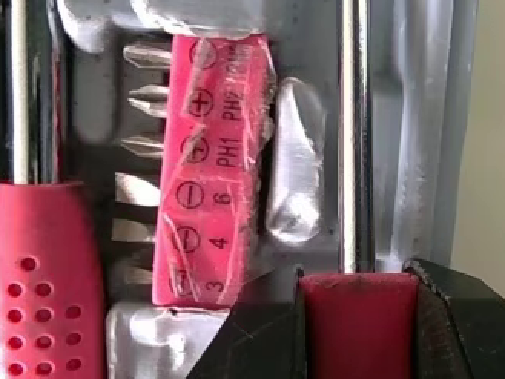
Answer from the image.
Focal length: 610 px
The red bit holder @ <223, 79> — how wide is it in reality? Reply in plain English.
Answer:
Around 1.6 cm across.
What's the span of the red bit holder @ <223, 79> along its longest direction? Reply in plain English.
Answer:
Best guess, 4.5 cm.
